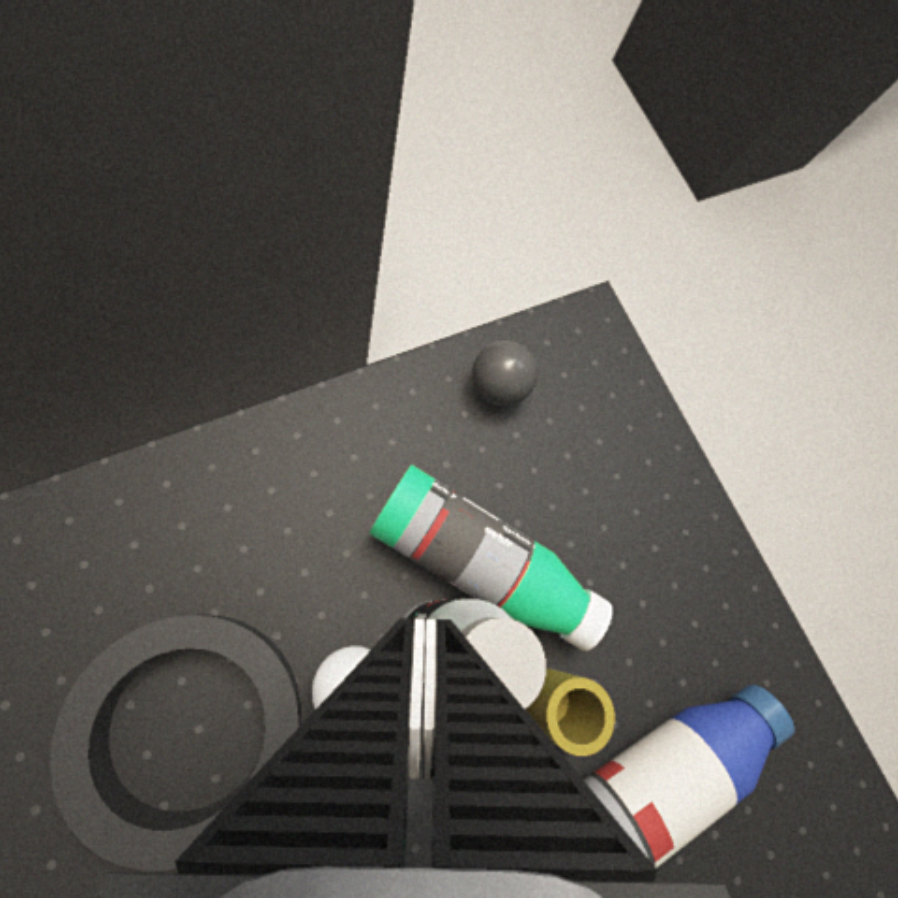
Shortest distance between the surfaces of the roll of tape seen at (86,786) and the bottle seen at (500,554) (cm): 7.3
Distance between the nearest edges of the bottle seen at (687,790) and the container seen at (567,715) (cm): 2.0
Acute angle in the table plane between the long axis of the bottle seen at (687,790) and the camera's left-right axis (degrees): 27
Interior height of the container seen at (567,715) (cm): 4.4
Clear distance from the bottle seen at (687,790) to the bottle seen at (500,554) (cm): 5.5
